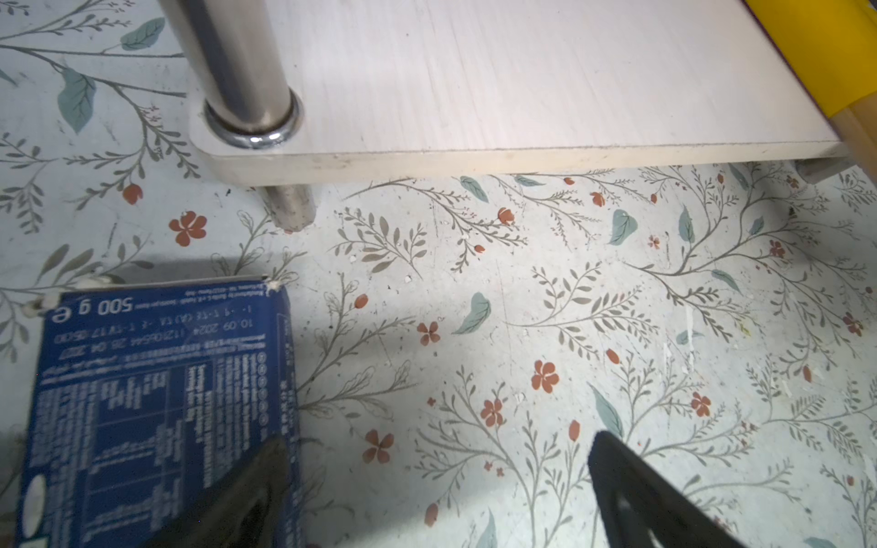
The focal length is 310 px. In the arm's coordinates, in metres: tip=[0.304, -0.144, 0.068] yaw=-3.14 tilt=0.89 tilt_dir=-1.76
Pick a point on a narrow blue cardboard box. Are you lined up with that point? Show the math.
Narrow blue cardboard box: pixel (156, 389)
Spot straight below the gripper: (412, 435)
Error right in the image ≈ -0.090 m
Error up in the image ≈ 0.016 m
Image right, in the arm's axes = (cos(yaw), sin(yaw)) = (cos(-3.14), sin(-3.14)) = (-1.000, -0.002)
Image up, in the arm's axes = (-sin(yaw), cos(yaw)) = (0.002, -1.000)
Move = error right · image right + error up · image up = -0.090 · (-1.000, -0.002) + 0.016 · (0.002, -1.000) = (0.090, -0.016) m
Target = tip + move = (0.304, -0.144) + (0.090, -0.016) = (0.394, -0.160) m
Length of the move = √(0.090² + (-0.016)²) = 0.091 m
Lined up (within 0.02 m)? 0.091 ≥ 0.02, so no
